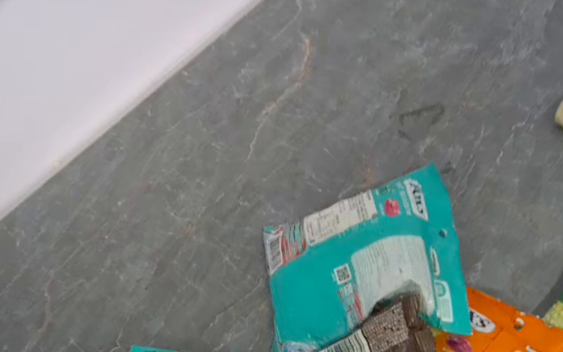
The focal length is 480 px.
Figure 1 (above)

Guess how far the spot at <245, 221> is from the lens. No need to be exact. About 466 mm.
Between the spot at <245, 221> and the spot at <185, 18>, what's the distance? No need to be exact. About 307 mm.
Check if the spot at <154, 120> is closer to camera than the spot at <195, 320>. Nope.
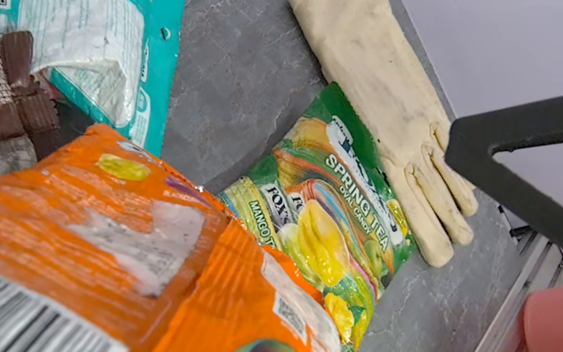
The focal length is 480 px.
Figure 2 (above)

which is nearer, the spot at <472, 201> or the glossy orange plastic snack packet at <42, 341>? The glossy orange plastic snack packet at <42, 341>.
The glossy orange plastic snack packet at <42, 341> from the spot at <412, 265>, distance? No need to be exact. About 361 mm.
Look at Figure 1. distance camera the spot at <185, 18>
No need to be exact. About 651 mm.
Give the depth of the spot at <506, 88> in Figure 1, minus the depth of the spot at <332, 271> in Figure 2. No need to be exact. 175 mm.
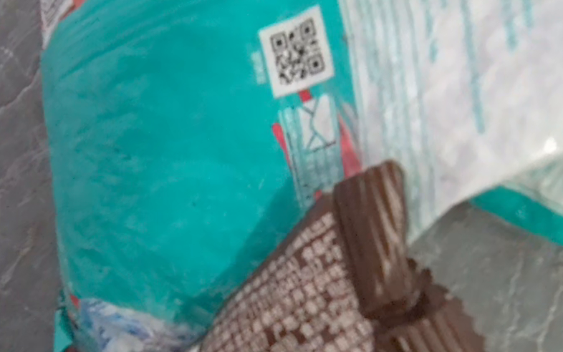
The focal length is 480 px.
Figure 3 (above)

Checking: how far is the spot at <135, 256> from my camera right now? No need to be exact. About 99 mm.
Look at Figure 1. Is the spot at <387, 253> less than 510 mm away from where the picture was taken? Yep.
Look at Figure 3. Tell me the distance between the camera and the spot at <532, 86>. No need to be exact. About 76 mm.
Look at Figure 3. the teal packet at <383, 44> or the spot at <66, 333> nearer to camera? The teal packet at <383, 44>.
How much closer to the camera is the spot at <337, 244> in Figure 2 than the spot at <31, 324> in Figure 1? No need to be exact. 167 mm.
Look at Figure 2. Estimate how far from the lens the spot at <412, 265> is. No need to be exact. About 396 mm.
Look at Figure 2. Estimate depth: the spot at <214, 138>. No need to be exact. About 307 mm.
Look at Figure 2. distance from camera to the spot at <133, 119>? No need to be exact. About 221 mm.
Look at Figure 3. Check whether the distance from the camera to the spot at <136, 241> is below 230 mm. Yep.
